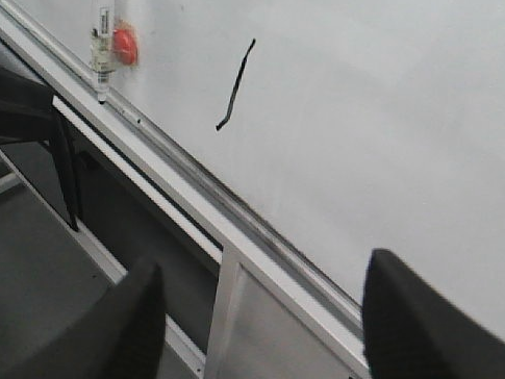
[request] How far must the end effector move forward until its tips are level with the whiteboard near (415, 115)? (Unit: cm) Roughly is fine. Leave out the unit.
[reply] 13
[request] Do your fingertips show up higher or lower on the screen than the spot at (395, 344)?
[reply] higher
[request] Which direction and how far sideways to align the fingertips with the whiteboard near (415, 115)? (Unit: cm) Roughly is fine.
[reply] 7 to the right
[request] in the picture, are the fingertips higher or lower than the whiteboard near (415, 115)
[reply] lower
